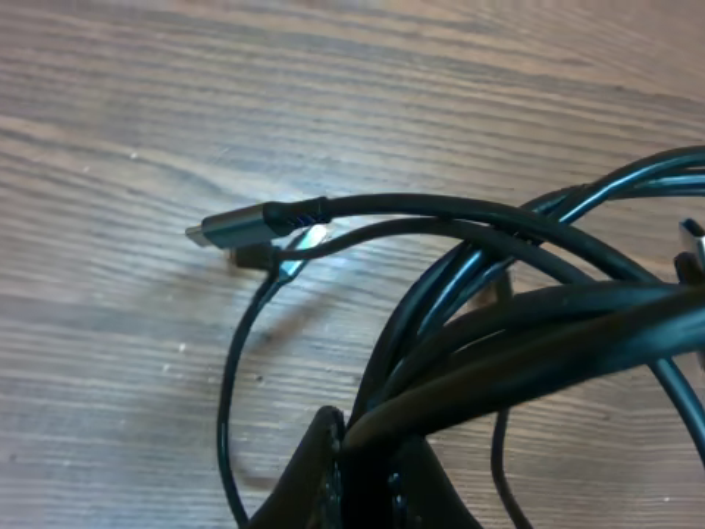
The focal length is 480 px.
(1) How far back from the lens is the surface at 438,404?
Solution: 0.071 m
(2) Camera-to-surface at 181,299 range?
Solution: 0.215 m
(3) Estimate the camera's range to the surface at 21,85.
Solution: 0.208 m
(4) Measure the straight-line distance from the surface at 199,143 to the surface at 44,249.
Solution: 0.078 m
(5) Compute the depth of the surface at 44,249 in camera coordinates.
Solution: 0.203 m
